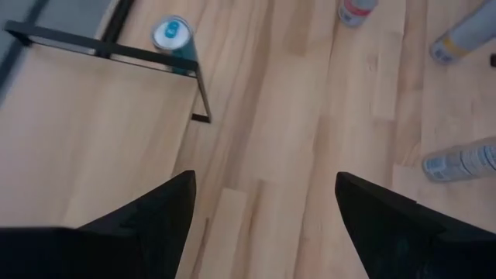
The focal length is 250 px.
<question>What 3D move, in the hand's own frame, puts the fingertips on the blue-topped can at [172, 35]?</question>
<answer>10.8cm left, 7.4cm up, 24.3cm forward</answer>
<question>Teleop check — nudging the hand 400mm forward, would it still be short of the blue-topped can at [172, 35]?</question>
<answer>No</answer>
